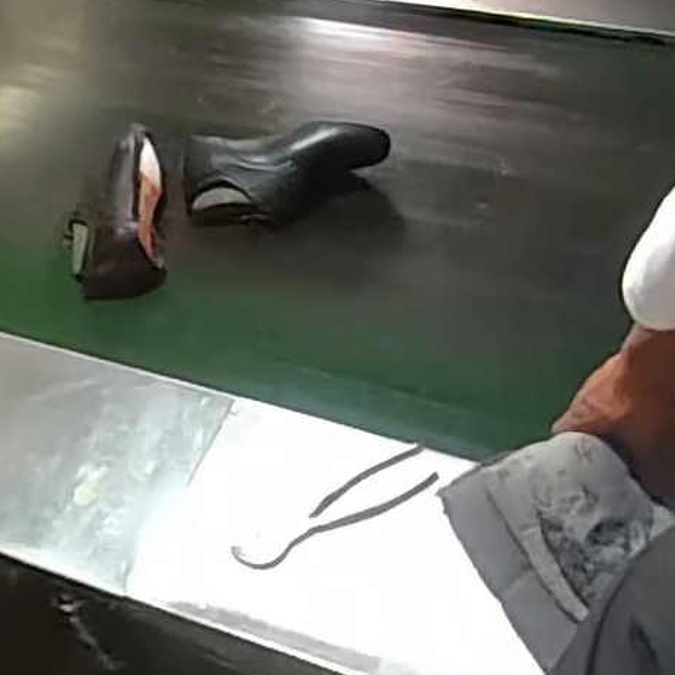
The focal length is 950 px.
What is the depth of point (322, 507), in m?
0.876
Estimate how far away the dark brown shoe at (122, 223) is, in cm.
118.7
